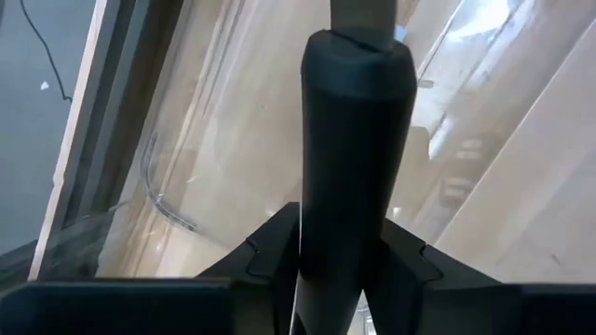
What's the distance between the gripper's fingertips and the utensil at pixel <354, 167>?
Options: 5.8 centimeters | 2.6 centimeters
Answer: 5.8 centimeters
